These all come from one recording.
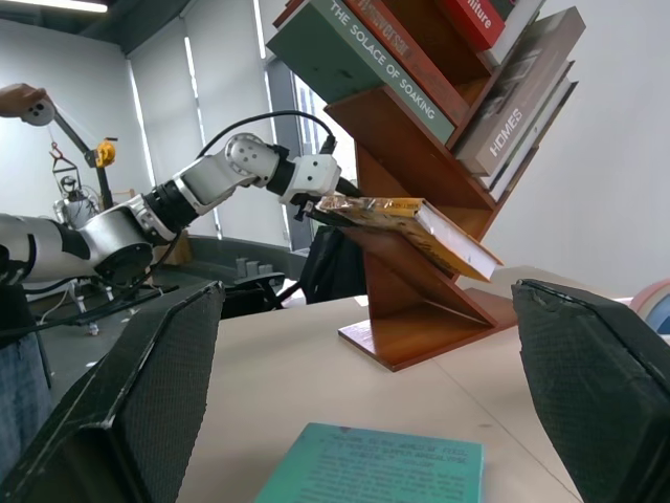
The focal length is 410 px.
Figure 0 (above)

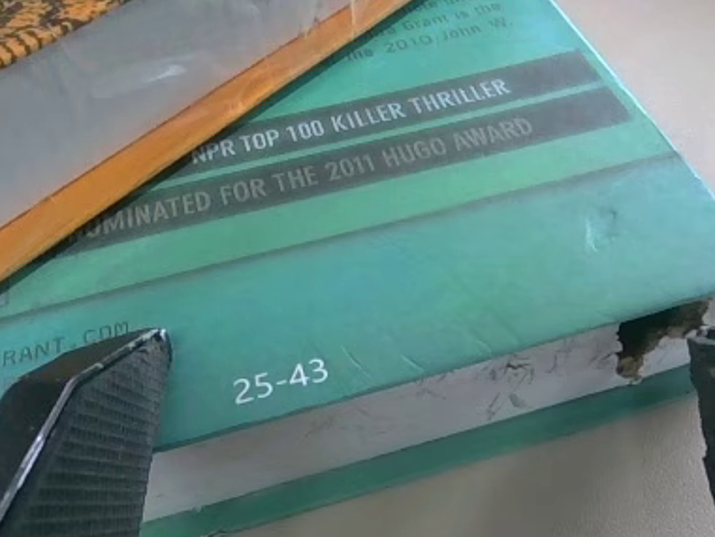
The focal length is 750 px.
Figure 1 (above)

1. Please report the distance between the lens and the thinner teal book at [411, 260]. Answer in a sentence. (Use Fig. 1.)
The thinner teal book at [411, 260] appears at a camera distance of 112 millimetres.
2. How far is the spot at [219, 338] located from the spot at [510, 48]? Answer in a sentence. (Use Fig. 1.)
The actual distance between the spot at [219, 338] and the spot at [510, 48] is close to 85 millimetres.
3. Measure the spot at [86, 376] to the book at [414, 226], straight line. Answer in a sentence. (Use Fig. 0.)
Measured point to point, the spot at [86, 376] and the book at [414, 226] are 362 millimetres apart.
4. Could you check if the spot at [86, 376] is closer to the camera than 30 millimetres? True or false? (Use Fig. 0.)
false
